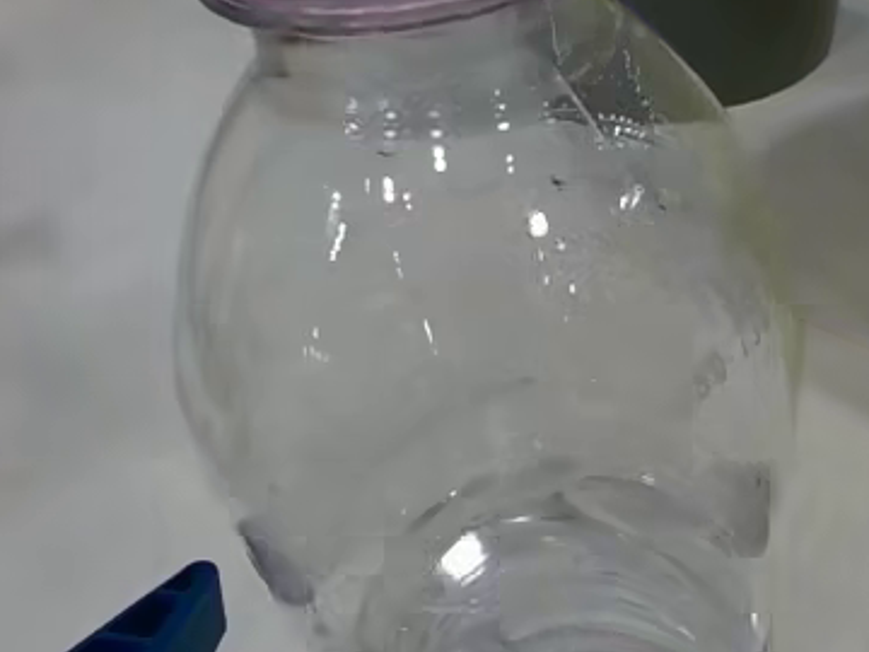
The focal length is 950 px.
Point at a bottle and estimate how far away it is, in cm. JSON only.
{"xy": [469, 317], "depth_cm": 34.4}
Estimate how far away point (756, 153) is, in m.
0.407
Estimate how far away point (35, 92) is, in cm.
53.2
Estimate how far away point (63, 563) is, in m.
0.276
